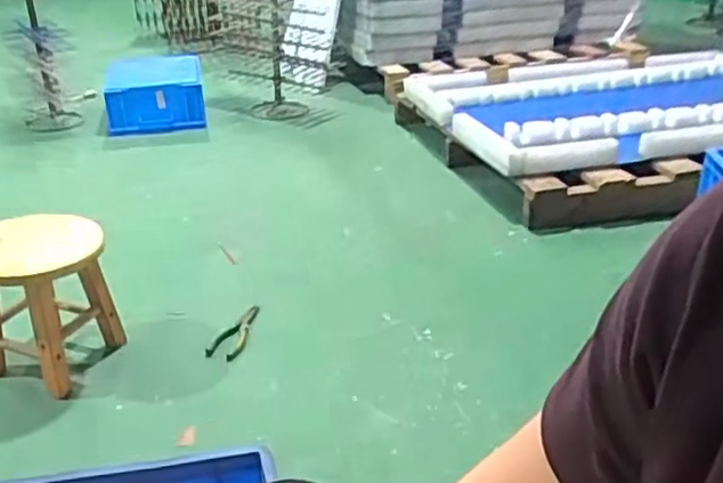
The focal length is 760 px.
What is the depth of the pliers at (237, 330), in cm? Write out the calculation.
Edges: (205, 356), (260, 307)
Actual span across the line of sight ≈ 15.6 cm
Apparent span = sqrt((260 - 205)^2 + (356 - 307)^2) = 74 px
Distance = focal length * actual span / apparent span = 760 * 15.6 / 74 = 160.2 cm
